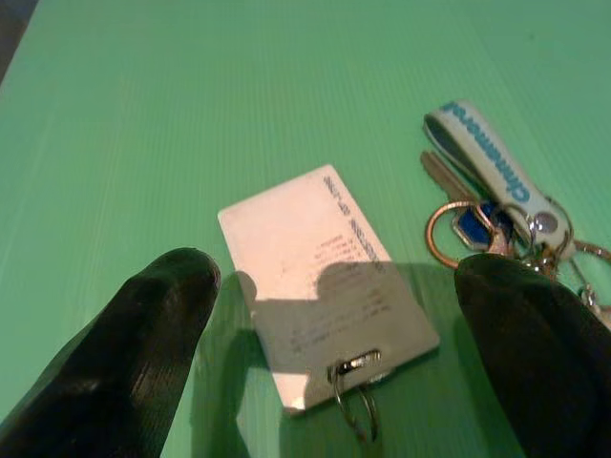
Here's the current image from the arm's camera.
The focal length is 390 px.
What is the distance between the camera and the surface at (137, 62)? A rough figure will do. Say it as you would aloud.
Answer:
Eight inches
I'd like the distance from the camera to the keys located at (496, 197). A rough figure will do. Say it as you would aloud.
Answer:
Five inches
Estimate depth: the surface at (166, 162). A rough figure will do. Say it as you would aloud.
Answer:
Six inches
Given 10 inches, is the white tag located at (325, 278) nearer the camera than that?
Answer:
Yes
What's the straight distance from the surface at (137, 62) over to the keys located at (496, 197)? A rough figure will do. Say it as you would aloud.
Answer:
Seven inches
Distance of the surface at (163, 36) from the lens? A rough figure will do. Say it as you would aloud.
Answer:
Eight inches
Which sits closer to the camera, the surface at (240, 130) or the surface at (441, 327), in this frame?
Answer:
The surface at (441, 327)
